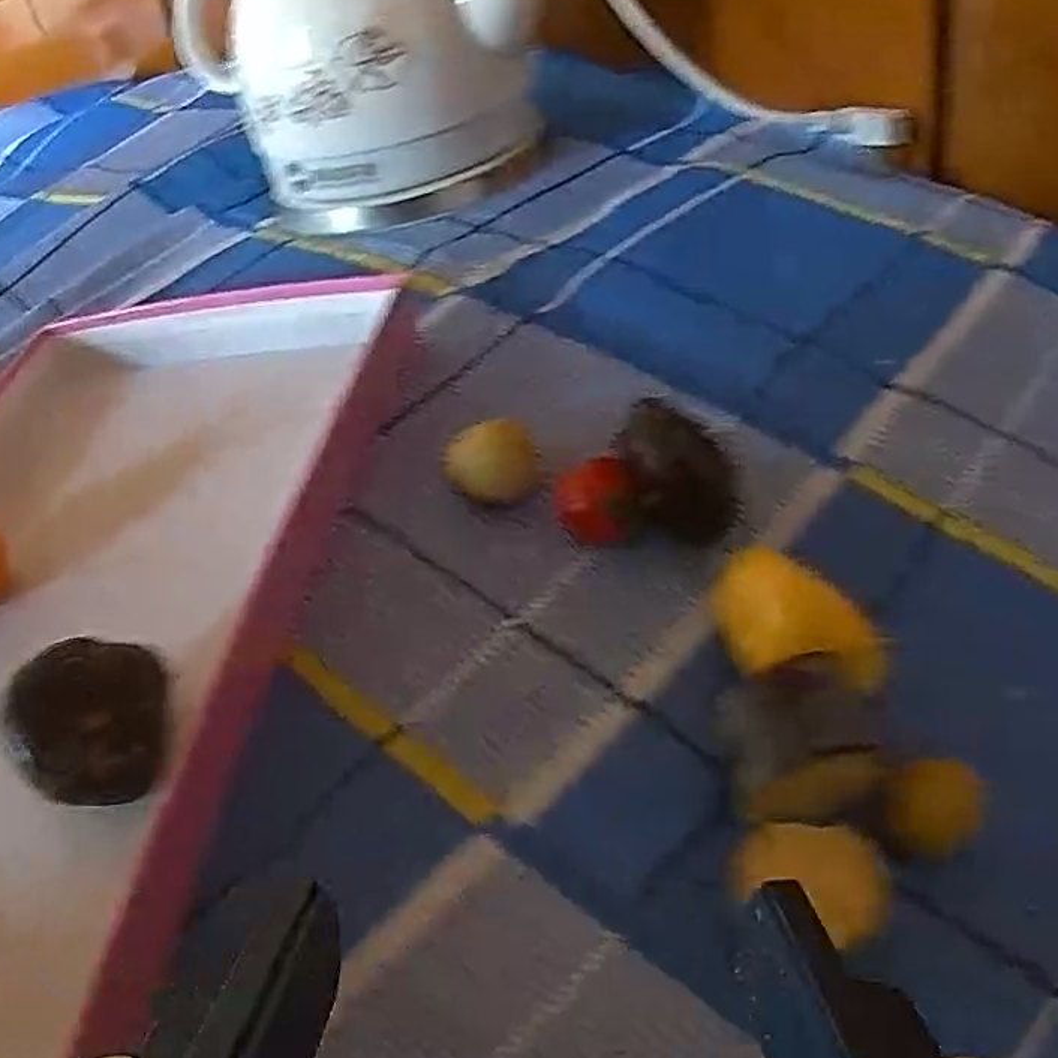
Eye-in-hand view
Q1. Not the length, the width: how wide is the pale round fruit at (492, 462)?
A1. Close to 2.8 cm.

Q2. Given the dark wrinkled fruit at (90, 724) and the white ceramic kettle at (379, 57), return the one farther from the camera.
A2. My answer is the white ceramic kettle.

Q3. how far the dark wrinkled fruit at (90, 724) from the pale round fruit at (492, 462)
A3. Straight line: 13.8 cm.

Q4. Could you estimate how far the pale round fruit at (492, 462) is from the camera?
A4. Maybe 27.1 cm.

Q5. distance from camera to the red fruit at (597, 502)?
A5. The depth is 25.6 cm.

